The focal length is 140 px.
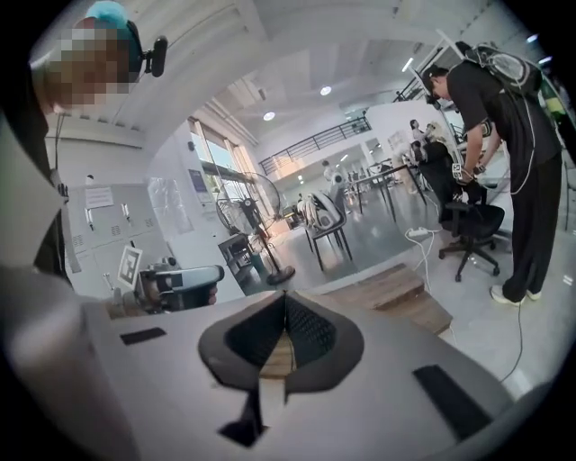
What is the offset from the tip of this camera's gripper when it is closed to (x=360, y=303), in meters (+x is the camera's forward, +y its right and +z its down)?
(0.798, 0.575, 0.562)

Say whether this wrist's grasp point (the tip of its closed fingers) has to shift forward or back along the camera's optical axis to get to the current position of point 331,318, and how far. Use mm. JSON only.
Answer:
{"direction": "back", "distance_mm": 42}

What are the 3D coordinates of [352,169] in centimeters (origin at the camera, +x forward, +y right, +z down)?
(537.8, 281.7, -243.5)

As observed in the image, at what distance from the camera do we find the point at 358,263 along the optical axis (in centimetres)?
126.9

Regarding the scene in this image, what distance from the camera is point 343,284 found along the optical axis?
3.877 feet

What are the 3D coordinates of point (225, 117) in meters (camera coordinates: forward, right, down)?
(3.689, -2.136, -3.697)

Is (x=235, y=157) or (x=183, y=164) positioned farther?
(x=235, y=157)

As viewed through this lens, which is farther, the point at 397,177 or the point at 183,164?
the point at 397,177

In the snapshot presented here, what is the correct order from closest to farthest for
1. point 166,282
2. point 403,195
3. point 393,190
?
point 166,282, point 403,195, point 393,190

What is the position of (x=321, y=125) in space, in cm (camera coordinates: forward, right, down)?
(506.5, 147.8, -435.7)

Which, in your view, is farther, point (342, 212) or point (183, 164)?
point (183, 164)

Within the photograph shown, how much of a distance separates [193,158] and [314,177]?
4.700 m

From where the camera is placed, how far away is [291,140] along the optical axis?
5.409 metres

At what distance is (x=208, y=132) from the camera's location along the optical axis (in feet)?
11.570

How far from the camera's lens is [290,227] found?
5.052m

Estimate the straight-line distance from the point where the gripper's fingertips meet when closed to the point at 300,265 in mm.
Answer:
1852

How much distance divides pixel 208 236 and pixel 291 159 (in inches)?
207.95

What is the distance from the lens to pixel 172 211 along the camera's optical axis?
1.190m

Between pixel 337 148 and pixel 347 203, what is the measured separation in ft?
9.787

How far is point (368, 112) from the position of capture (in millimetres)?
4268

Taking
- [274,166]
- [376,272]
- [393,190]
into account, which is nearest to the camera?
[376,272]

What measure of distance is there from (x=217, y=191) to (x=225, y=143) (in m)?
2.793

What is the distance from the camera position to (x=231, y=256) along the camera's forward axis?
2096 millimetres

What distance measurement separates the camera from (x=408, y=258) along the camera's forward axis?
3.360 feet

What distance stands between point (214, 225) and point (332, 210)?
187.1 cm

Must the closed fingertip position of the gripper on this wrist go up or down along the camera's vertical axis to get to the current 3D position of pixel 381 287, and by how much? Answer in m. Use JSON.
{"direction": "down", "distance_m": 0.461}

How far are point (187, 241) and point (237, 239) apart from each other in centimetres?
92.0
